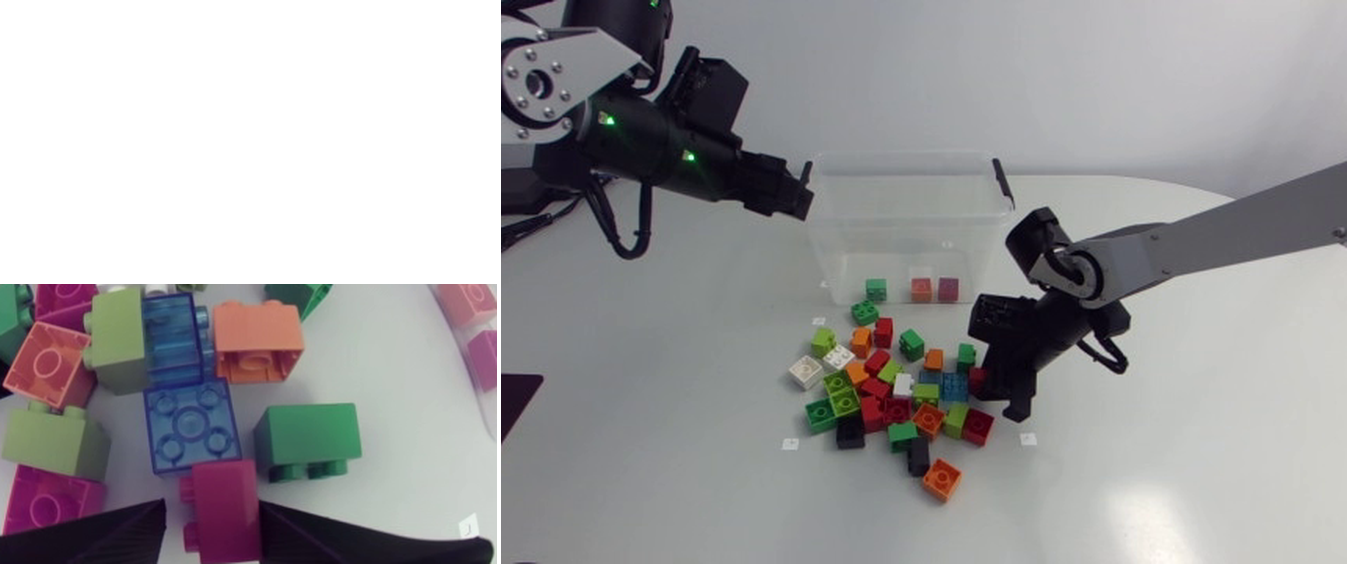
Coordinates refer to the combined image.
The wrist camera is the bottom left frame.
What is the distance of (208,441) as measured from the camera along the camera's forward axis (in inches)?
4.27

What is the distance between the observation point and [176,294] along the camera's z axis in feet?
0.358

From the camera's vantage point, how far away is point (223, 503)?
93mm

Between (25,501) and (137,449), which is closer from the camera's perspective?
(25,501)

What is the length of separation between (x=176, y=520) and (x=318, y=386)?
8.3 cm

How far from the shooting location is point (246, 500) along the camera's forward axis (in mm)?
94

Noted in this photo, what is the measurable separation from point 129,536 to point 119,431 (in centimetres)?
5.3

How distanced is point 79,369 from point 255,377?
7.2 cm

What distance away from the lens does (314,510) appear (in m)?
0.127

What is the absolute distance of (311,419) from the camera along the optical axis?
0.103m

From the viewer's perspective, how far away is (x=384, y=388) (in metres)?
0.146

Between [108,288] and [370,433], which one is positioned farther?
[370,433]

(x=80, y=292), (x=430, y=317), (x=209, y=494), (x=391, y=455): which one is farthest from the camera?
(x=430, y=317)

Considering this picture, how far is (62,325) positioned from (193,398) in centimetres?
6.8

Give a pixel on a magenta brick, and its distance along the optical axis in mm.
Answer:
(226, 513), 92 mm

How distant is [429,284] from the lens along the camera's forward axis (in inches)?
6.63

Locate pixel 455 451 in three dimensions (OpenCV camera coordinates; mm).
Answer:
(111, 14, 144)

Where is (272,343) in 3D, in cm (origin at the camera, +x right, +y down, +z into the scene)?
(0.9, -2.8, 10.8)

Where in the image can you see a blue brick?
(186, 430)
